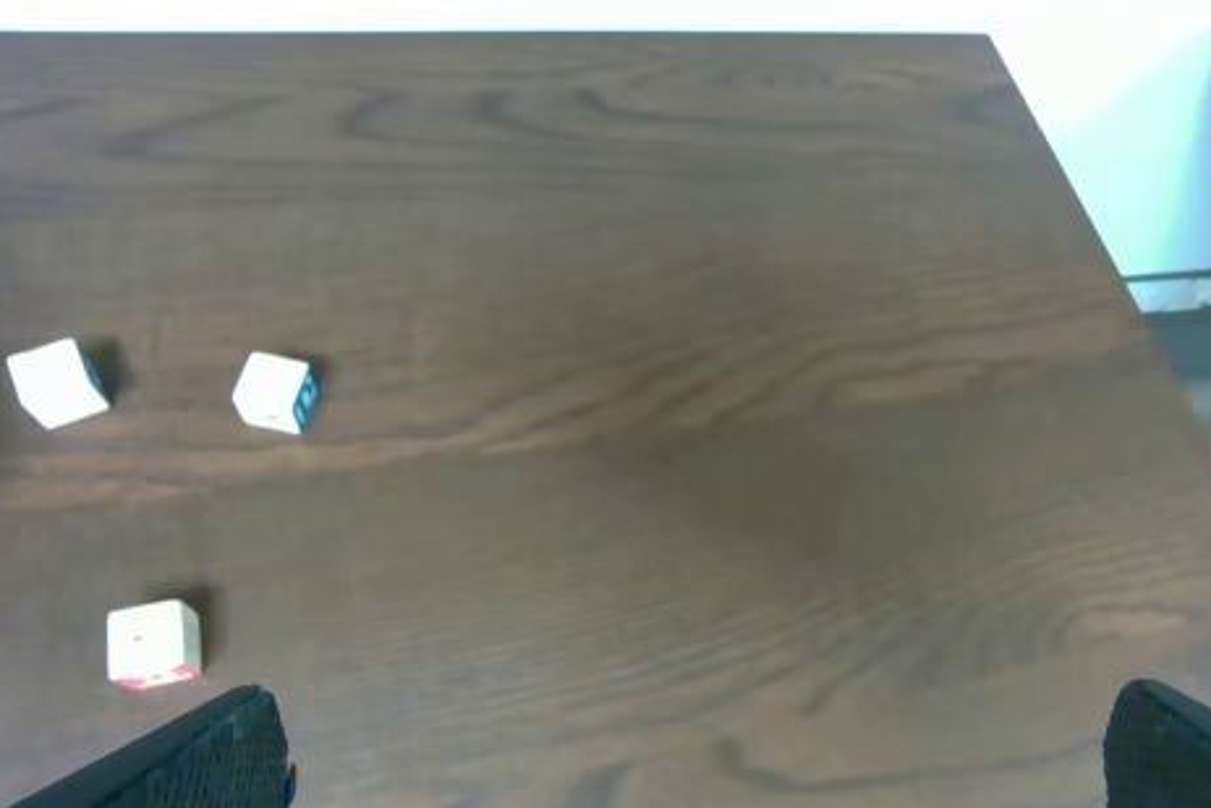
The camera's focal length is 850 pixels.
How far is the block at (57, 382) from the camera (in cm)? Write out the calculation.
Actual size ≈ 4.1 cm
Edge pixels: (45, 346), (71, 423)
Size in the image = √((71 - 45)² + (423 - 346)²) = 81 px
Distance from the camera = focal length · actual size / size in the image = 850 · 4.1 / 81 = 43.0 cm
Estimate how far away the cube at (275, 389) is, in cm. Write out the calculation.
Actual size ≈ 4.0 cm
Edge pixels: (266, 428), (284, 357)
Size in the image = √((284 - 266)² + (428 - 357)²) = 73 px
Distance from the camera = focal length · actual size / size in the image = 850 · 4.0 / 73 = 46.6 cm
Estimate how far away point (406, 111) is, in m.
0.586
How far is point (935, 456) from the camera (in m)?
0.544
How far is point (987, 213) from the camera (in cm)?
65.2
